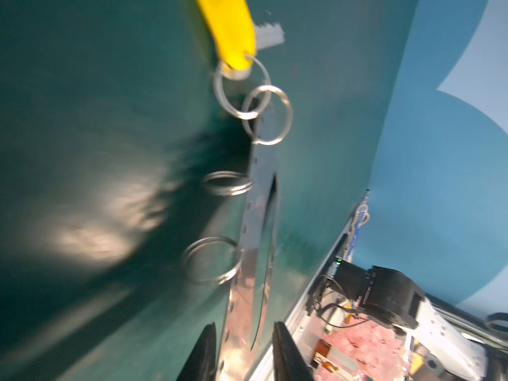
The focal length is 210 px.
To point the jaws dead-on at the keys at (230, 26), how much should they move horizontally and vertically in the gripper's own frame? left 0.004 meters, up 0.110 meters
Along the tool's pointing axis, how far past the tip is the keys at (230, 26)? 0.038 meters
